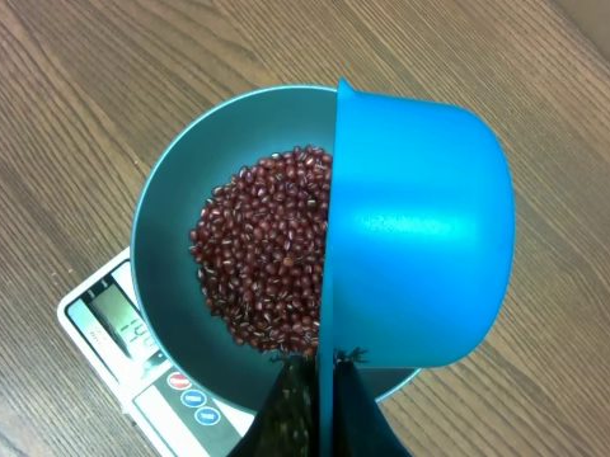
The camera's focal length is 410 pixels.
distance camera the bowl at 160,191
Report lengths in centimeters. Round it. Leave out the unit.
21
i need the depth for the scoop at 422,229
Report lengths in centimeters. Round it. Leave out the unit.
10
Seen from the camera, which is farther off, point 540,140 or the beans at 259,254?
point 540,140
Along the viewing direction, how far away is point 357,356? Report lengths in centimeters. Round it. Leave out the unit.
11
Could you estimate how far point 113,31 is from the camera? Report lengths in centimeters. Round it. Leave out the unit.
32
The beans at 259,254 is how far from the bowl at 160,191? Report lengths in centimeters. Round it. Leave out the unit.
7
